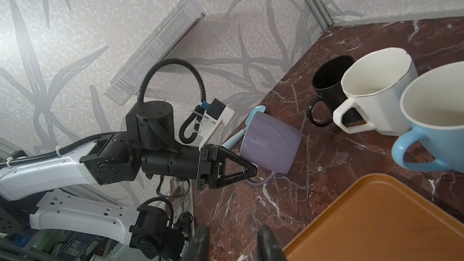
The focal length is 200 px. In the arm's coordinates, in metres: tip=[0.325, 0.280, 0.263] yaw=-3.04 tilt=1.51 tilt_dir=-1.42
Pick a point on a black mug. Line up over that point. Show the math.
Black mug: at (326, 80)
Spot straight below the gripper: below the image
Error right in the image ≈ 0.116 m
Error up in the image ≈ 0.336 m
Image right, in the arm's axes = (cos(yaw), sin(yaw)) = (cos(-3.04), sin(-3.04)) = (-0.995, -0.101)
Image up, in the arm's axes = (-sin(yaw), cos(yaw)) = (0.101, -0.995)
Move = error right * image right + error up * image up = 0.116 * (-0.995, -0.101) + 0.336 * (0.101, -0.995) = (-0.081, -0.346) m
New position = tip + move = (0.325, 0.280) + (-0.081, -0.346) = (0.244, -0.066) m
Length of the move = sqrt((-0.081)^2 + (-0.346)^2) = 0.355 m
Lined up to begin with (within 0.02 m)? 0.355 >= 0.02, so no
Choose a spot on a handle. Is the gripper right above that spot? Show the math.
Handle: at (414, 135)
Spot straight below the gripper: below the image
Error right in the image ≈ 0.127 m
Error up in the image ≈ 0.115 m
Image right, in the arm's axes = (cos(yaw), sin(yaw)) = (cos(-3.04), sin(-3.04)) = (-0.995, -0.101)
Image up, in the arm's axes = (-sin(yaw), cos(yaw)) = (0.101, -0.995)
Move = error right * image right + error up * image up = 0.127 * (-0.995, -0.101) + 0.115 * (0.101, -0.995) = (-0.115, -0.127) m
New position = tip + move = (0.325, 0.280) + (-0.115, -0.127) = (0.210, 0.153) m
Length of the move = sqrt((-0.115)^2 + (-0.127)^2) = 0.171 m
Lined up (within 0.02 m)? 0.171 >= 0.02, so no
